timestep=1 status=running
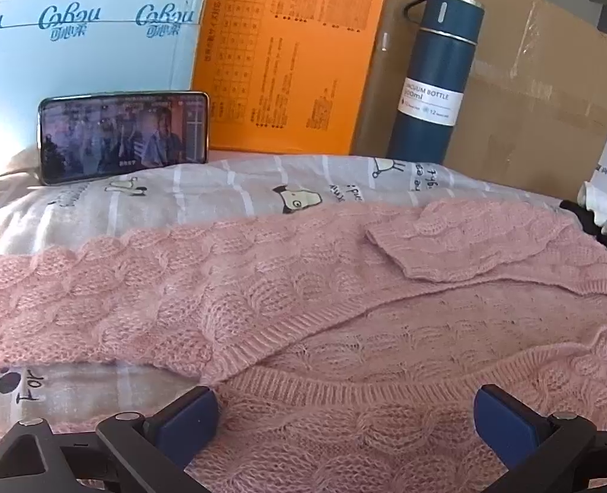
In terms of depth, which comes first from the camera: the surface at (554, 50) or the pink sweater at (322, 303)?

The pink sweater at (322, 303)

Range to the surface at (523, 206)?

Approximately 0.338 m

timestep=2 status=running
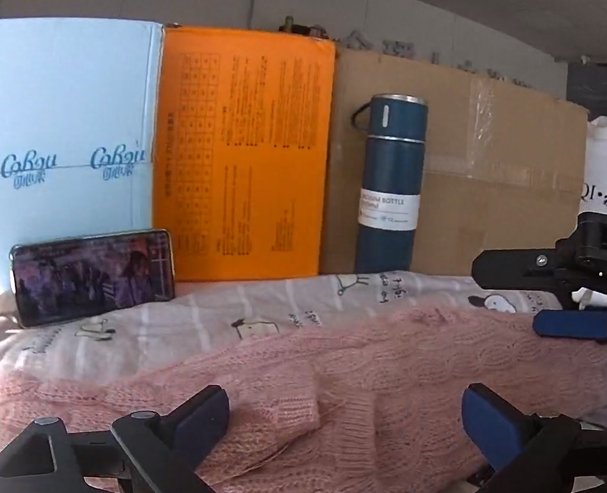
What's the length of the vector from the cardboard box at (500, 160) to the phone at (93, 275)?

Approximately 0.508 m

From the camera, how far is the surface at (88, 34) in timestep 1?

Approximately 0.307 m

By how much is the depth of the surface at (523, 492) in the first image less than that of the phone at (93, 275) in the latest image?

0.312 m

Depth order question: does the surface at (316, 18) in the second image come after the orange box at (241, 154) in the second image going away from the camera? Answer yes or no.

Yes

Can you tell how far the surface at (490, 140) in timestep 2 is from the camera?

Approximately 0.540 m

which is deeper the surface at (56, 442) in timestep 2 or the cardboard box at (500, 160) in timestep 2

The cardboard box at (500, 160) in timestep 2

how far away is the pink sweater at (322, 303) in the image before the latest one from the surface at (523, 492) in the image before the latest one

Approximately 0.149 m

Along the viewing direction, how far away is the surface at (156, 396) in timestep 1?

Approximately 0.149 m

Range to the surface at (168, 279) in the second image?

Approximately 0.416 m

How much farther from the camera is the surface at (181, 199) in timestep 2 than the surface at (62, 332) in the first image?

0.308 m

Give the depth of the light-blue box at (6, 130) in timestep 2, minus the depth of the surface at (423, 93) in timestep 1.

-0.116 m

